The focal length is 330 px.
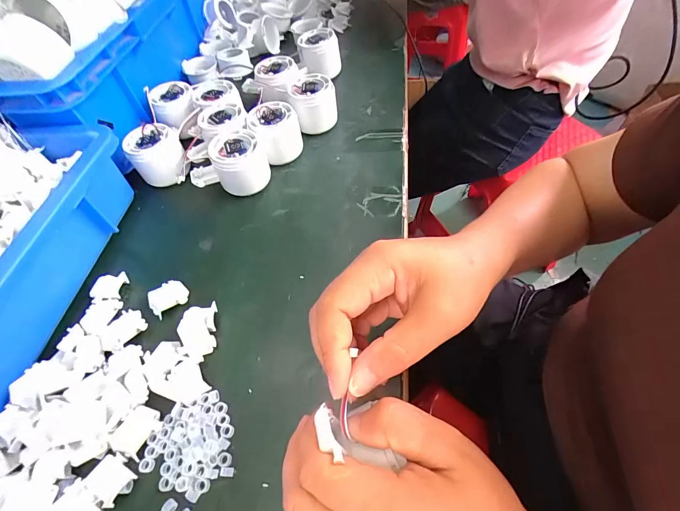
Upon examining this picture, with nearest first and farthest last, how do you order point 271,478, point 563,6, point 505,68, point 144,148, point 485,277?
point 485,277 → point 271,478 → point 144,148 → point 563,6 → point 505,68

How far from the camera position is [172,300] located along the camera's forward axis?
0.990ft

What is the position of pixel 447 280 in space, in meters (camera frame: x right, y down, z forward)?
(0.059, 0.014, 0.182)

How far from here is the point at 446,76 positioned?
0.854 metres

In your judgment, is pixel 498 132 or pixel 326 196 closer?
pixel 326 196

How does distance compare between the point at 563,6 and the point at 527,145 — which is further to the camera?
the point at 527,145

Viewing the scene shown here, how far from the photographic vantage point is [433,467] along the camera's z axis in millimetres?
158

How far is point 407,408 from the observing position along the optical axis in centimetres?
17.0

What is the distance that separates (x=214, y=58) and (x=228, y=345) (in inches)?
18.18

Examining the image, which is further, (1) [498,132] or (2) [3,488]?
(1) [498,132]

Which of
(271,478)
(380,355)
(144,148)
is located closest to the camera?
(380,355)

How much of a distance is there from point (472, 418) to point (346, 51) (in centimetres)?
53.5

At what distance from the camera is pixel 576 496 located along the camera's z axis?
272 millimetres

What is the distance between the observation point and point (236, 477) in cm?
22.8

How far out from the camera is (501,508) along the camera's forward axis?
0.156 metres

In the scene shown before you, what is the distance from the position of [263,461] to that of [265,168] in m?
0.279

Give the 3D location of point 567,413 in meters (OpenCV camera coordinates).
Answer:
(0.204, 0.142, 0.298)

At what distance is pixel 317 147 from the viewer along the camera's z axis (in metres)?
0.414

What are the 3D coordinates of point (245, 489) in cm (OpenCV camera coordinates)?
(-6.4, 15.8, 22.4)

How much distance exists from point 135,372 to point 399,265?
0.226 metres

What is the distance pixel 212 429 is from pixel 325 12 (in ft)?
2.234

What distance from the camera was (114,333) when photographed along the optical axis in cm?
28.7

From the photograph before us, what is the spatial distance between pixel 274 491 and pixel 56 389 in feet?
0.608
